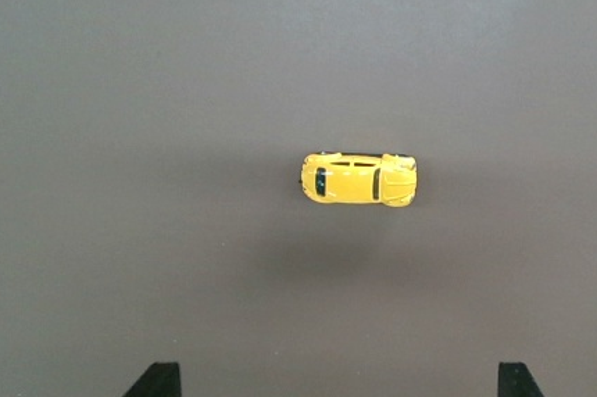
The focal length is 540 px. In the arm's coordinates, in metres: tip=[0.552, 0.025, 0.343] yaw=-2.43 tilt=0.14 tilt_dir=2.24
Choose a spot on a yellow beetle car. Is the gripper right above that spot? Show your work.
Yellow beetle car: pixel (335, 176)
Going straight down, the gripper lands at: (365, 159)
Offset right in the picture ≈ -0.025 m
Offset up in the picture ≈ -0.011 m
Picture right, in the arm's axes = (cos(yaw), sin(yaw)) = (cos(-2.43), sin(-2.43)) = (-0.757, -0.653)
Picture up, in the arm's axes = (-sin(yaw), cos(yaw)) = (0.653, -0.757)
Move = offset right × picture right + offset up × picture up = -0.025 × (-0.757, -0.653) + (-0.011) × (0.653, -0.757) = (0.012, 0.025) m
Target = tip + move = (0.552, 0.025) + (0.012, 0.025) = (0.564, 0.050) m
Length of the move = √(0.012² + 0.025²) = 0.028 m
Lined up (within 0.02 m)? 0.028 ≥ 0.02, so no
